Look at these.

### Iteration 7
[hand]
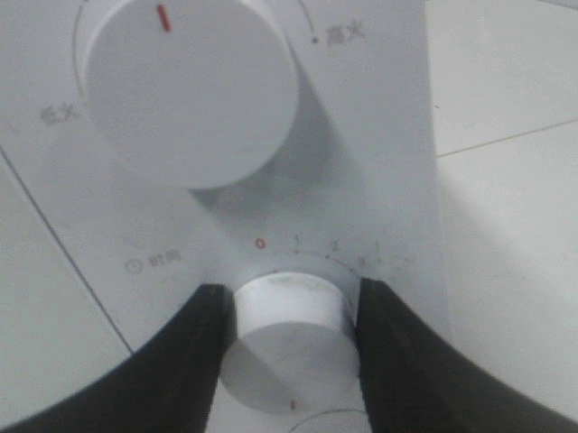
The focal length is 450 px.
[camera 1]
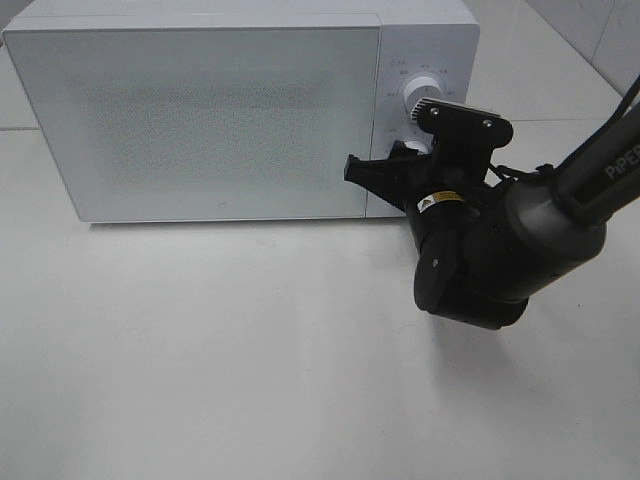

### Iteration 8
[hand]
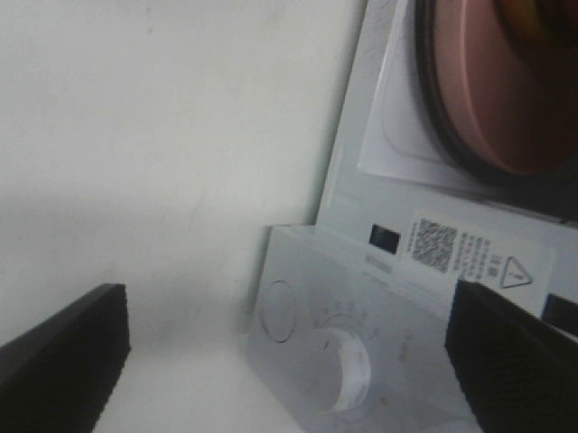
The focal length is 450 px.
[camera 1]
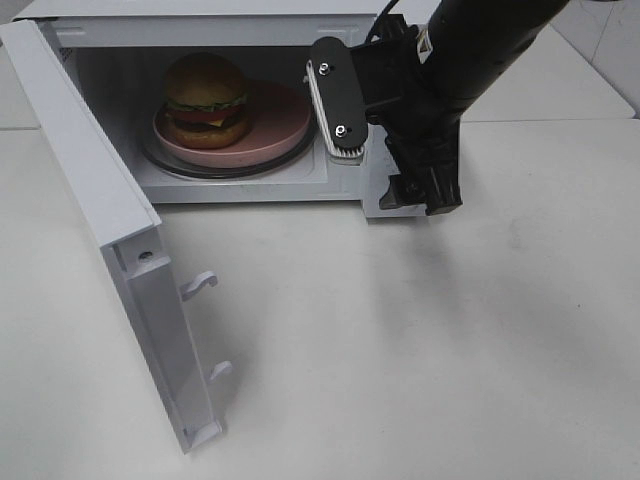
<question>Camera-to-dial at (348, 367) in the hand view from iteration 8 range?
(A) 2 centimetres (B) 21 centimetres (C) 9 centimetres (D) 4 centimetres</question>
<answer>B</answer>
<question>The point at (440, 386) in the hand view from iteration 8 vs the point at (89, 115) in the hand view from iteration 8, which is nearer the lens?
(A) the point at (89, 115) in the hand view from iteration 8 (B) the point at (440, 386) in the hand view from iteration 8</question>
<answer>B</answer>
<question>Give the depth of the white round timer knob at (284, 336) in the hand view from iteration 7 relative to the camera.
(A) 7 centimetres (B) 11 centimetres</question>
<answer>B</answer>
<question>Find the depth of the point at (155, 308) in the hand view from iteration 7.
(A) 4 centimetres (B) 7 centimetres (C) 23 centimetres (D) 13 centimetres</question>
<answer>D</answer>
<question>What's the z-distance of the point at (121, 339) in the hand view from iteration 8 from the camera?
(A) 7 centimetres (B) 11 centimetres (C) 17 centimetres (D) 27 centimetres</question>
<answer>B</answer>
